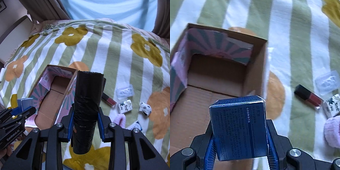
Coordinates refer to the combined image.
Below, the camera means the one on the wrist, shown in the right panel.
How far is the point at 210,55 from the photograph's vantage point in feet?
1.192

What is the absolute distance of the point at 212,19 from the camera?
1.379 feet

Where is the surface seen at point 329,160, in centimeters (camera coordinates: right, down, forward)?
(19.9, 19.4, 33.9)

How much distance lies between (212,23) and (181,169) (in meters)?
0.428

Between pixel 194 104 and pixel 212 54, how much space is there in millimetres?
126

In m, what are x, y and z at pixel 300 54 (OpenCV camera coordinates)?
(0.139, -0.092, 0.455)

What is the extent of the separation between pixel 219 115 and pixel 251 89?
0.206 m

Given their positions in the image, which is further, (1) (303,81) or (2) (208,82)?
(1) (303,81)

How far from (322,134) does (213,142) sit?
358 mm

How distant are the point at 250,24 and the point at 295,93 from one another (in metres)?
0.240

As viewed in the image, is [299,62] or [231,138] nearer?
[231,138]

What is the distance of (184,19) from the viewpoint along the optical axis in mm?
396

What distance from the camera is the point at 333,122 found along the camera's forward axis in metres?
0.354

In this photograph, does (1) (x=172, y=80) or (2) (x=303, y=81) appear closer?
(1) (x=172, y=80)

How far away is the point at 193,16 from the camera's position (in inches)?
15.95

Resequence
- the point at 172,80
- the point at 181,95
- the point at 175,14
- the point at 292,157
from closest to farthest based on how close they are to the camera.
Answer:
1. the point at 292,157
2. the point at 172,80
3. the point at 181,95
4. the point at 175,14

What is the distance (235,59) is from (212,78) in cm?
7.1

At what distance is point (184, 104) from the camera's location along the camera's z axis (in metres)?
0.314

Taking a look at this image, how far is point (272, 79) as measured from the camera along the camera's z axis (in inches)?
15.80

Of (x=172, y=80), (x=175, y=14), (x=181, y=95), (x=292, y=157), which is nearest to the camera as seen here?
(x=292, y=157)

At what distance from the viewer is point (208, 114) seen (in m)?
0.320

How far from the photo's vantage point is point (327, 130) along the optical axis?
362mm

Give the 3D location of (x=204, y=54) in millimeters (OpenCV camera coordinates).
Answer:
(-123, -75, 360)
